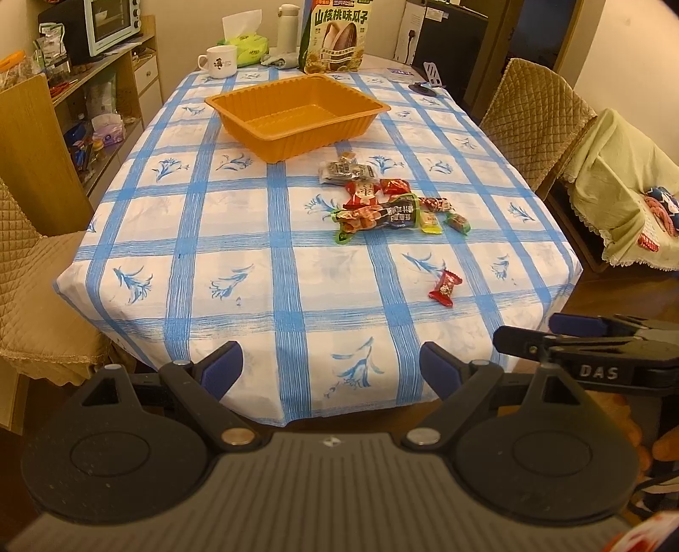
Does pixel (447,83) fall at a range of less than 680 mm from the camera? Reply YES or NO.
NO
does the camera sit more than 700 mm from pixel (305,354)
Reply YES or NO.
NO
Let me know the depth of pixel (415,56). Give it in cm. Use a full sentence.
In camera coordinates, pixel (415,56) has a depth of 107.5 cm.
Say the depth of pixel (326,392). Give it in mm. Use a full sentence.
The estimated depth of pixel (326,392) from the camera is 284 mm.
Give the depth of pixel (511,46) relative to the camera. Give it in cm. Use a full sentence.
From where the picture was taken, pixel (511,46) is about 203.1 cm away.
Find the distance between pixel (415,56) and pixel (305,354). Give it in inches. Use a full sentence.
Taking depth into account, pixel (415,56) and pixel (305,354) are 51.3 in apart.
